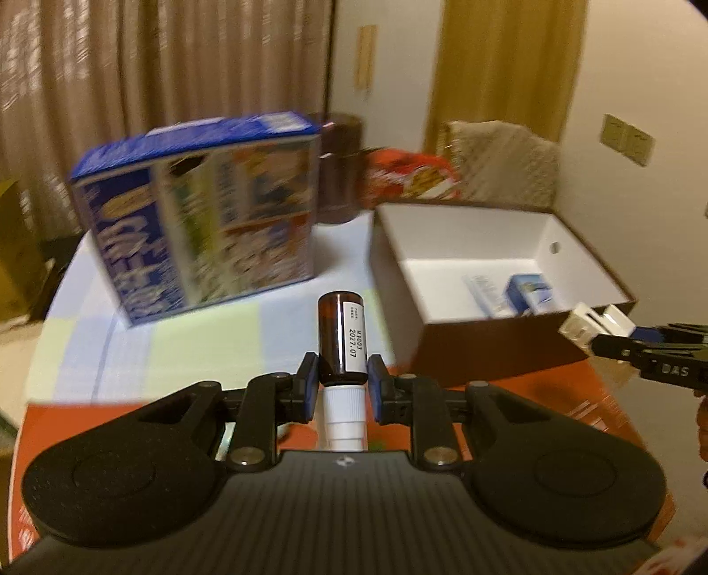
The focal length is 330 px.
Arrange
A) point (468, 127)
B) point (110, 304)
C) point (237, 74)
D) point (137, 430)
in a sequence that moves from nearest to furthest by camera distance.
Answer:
point (137, 430) < point (110, 304) < point (468, 127) < point (237, 74)

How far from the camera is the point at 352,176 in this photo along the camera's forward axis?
578 mm

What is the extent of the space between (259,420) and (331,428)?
5.8 cm

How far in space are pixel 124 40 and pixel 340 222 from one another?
1188 millimetres

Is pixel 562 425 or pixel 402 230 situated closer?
pixel 562 425

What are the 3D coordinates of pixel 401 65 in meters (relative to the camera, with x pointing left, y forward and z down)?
(-0.143, 0.705, -0.550)

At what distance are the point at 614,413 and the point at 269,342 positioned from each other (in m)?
0.486

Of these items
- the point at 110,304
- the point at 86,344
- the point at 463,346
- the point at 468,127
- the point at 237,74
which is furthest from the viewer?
the point at 237,74

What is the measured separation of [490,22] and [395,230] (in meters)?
0.566

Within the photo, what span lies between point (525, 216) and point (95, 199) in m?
0.617

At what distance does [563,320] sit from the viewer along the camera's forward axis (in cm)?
30.5

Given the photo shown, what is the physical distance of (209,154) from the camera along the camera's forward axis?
29.9cm

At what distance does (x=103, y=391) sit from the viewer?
30.2cm

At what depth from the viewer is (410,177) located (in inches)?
24.12

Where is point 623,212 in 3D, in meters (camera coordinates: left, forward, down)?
(-0.756, 0.648, -0.188)

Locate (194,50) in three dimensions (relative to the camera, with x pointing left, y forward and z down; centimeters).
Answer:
(62.1, 100.9, -95.3)

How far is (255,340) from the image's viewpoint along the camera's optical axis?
393 millimetres

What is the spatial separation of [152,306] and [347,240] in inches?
13.24

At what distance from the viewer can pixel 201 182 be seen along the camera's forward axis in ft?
1.030

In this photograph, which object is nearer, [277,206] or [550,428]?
[550,428]

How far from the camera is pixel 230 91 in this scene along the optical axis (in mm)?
1145

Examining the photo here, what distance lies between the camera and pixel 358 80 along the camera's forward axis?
92.1 centimetres

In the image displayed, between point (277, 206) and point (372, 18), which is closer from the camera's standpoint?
point (277, 206)
